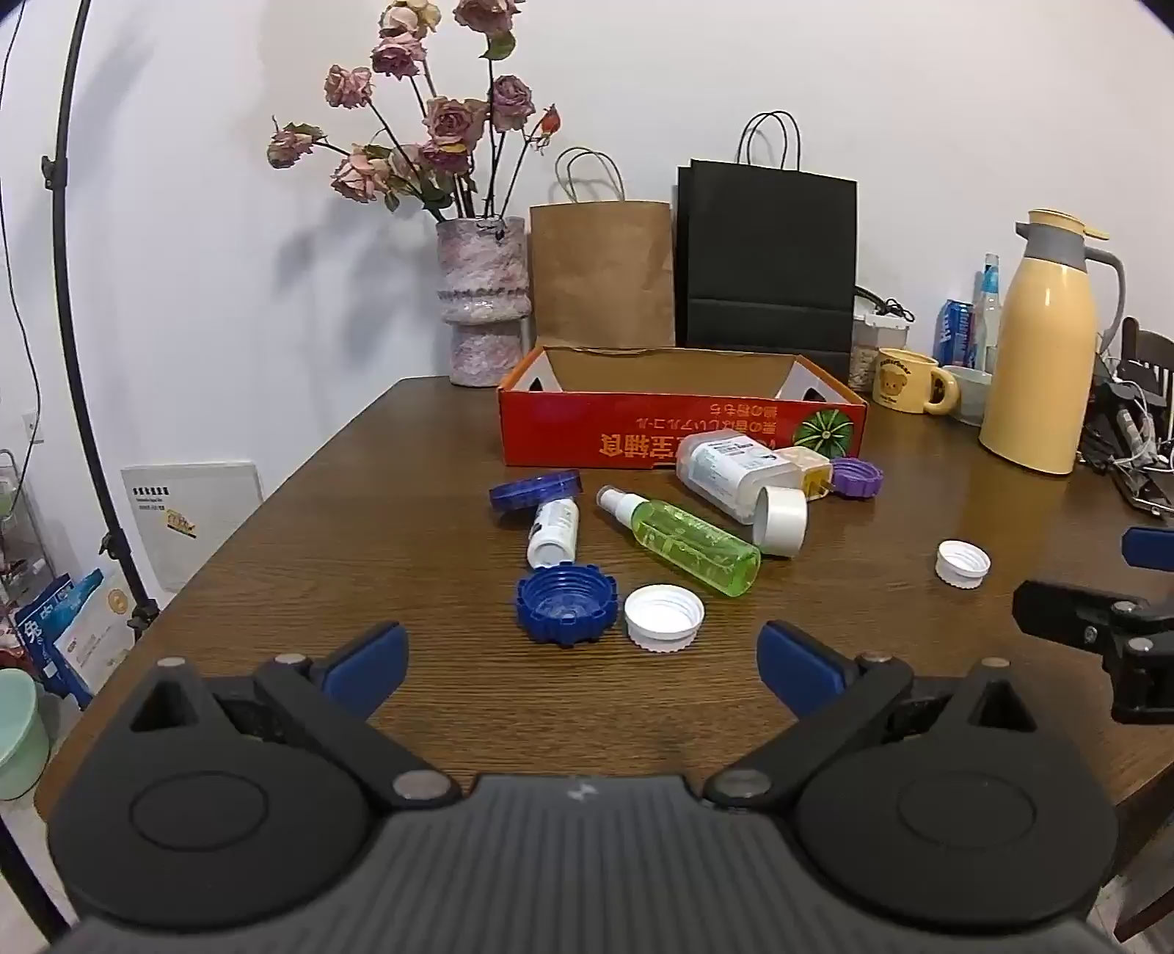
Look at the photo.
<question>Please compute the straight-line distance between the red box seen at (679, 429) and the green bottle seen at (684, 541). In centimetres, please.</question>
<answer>16.7 centimetres</answer>
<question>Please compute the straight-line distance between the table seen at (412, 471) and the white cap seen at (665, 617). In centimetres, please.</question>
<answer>30.6 centimetres</answer>
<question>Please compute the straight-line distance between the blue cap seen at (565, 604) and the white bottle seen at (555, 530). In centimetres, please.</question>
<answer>5.9 centimetres</answer>
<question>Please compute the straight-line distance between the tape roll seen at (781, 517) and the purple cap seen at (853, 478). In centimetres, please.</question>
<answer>13.8 centimetres</answer>
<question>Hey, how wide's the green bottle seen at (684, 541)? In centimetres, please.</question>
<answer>3.2 centimetres</answer>
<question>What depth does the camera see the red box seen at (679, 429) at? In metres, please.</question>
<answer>0.459 metres</answer>
